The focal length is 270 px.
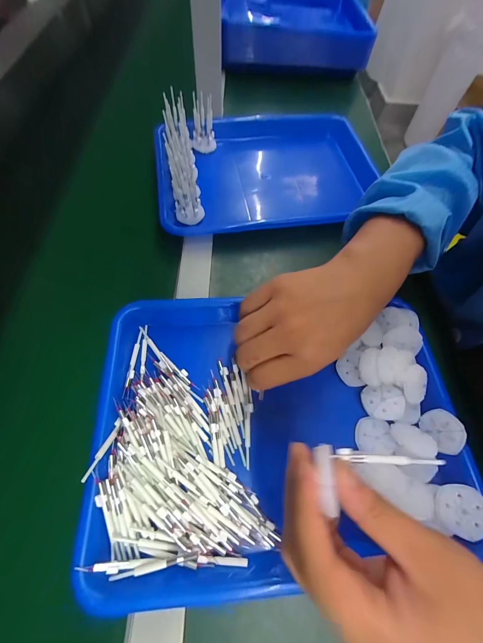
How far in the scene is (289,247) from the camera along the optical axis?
366mm

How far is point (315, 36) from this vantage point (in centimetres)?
51.1

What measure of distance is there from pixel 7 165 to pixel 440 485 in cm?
249.3

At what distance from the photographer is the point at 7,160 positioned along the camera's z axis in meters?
1.682

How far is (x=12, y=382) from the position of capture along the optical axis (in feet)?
2.431

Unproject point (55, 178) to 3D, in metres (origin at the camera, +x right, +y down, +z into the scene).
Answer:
(-1.314, -1.009, 1.885)

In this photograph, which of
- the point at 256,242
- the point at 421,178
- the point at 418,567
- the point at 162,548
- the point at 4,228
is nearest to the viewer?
the point at 418,567

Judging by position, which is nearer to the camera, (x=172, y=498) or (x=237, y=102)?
(x=172, y=498)

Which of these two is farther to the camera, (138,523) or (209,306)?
(209,306)

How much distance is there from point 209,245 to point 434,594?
13.96 inches

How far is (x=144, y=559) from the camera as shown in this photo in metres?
0.204

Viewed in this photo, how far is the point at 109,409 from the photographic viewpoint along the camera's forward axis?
0.245 meters

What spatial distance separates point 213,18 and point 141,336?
773mm

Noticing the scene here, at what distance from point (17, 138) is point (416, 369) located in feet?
7.745

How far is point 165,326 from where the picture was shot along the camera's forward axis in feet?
0.967

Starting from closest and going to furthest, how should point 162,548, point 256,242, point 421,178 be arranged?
point 162,548 < point 421,178 < point 256,242

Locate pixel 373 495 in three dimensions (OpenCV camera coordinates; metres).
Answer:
(0.076, 0.100, 0.154)

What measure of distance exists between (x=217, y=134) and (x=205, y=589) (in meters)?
0.566

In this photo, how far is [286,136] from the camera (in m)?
0.482

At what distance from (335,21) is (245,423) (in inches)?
40.46

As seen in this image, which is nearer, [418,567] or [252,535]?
[418,567]

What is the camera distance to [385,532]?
0.142 meters

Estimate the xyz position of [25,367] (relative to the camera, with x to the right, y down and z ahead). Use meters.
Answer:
(-0.634, 0.135, 0.782)
